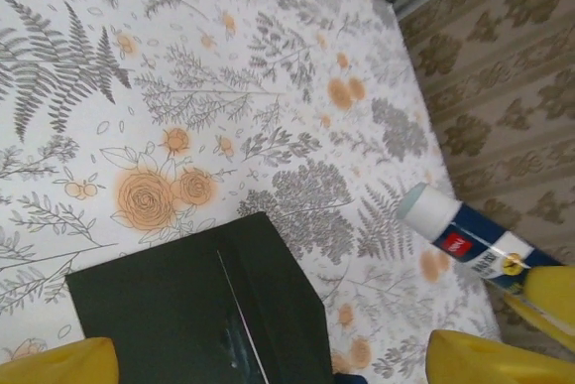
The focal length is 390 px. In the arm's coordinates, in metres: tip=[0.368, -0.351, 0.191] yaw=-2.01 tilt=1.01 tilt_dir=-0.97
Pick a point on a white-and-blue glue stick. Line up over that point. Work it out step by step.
White-and-blue glue stick: at (467, 241)
Spot straight below the gripper: (79, 359)
Offset right in the image ≈ 0.115 m
Offset up in the image ≈ 0.047 m
Image right, in the arm's axes = (cos(yaw), sin(yaw)) = (cos(-2.01), sin(-2.01)) = (-0.425, -0.905)
Image up, in the arm's axes = (-sin(yaw), cos(yaw)) = (0.905, -0.425)
Move = offset right · image right + offset up · image up = 0.115 · (-0.425, -0.905) + 0.047 · (0.905, -0.425) = (-0.006, -0.124) m
Goal = tip + move = (0.368, -0.351) + (-0.006, -0.124) = (0.362, -0.475) m
Distance to move = √((-0.006)² + (-0.124)²) = 0.124 m
Lined up before the move (within 0.02 m)? 0.124 ≥ 0.02, so no
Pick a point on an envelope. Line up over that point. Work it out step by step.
Envelope: at (188, 341)
Spot straight below the gripper: (79, 359)
Offset right in the image ≈ 0.068 m
Offset up in the image ≈ 0.011 m
Image right, in the arm's axes = (cos(yaw), sin(yaw)) = (cos(-2.01), sin(-2.01)) = (-0.425, -0.905)
Image up, in the arm's axes = (-sin(yaw), cos(yaw)) = (0.905, -0.425)
Move = offset right · image right + offset up · image up = 0.068 · (-0.425, -0.905) + 0.011 · (0.905, -0.425) = (-0.019, -0.066) m
Goal = tip + move = (0.368, -0.351) + (-0.019, -0.066) = (0.349, -0.417) m
Distance to move = √((-0.019)² + (-0.066)²) = 0.069 m
Lined up before the move (within 0.02 m)? 0.069 ≥ 0.02, so no
